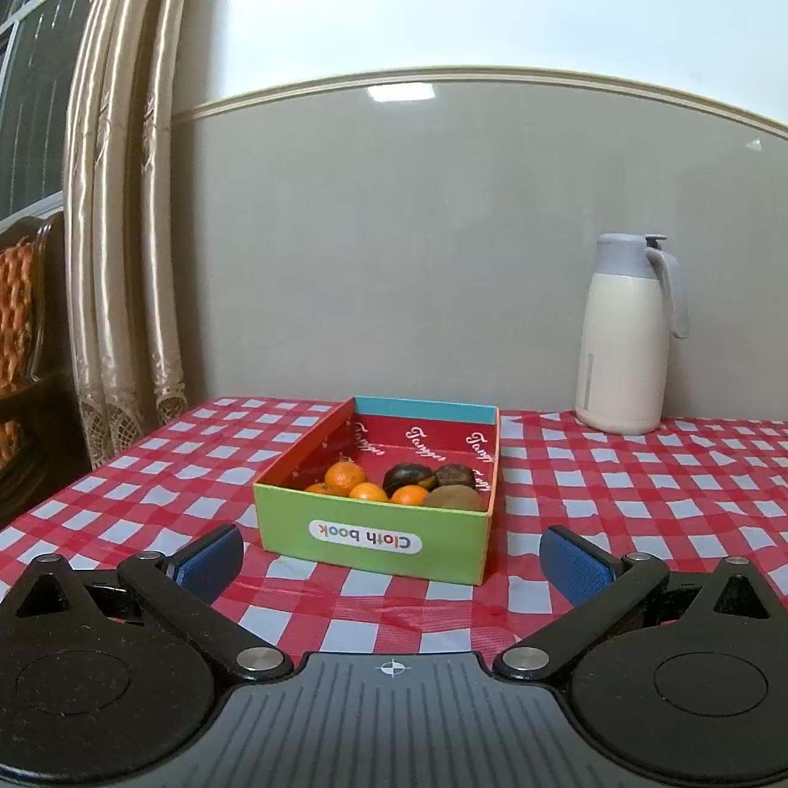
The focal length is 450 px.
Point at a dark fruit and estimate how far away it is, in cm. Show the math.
Location: (405, 474)
Endpoints: (383, 480), (434, 474)
Size in the image = √((434 − 383)² + (480 − 474)²) = 51 px
True size ≈ 4.4 cm
Distance from the camera = focal length × true size ÷ size in the image = 450 × 4.4 ÷ 51 = 38.8 cm
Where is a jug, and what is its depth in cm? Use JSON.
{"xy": [627, 327], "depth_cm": 51.1}
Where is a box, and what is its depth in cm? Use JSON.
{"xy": [378, 433], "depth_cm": 52.4}
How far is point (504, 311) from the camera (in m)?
0.670
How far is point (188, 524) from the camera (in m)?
0.355
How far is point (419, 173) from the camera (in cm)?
62.7
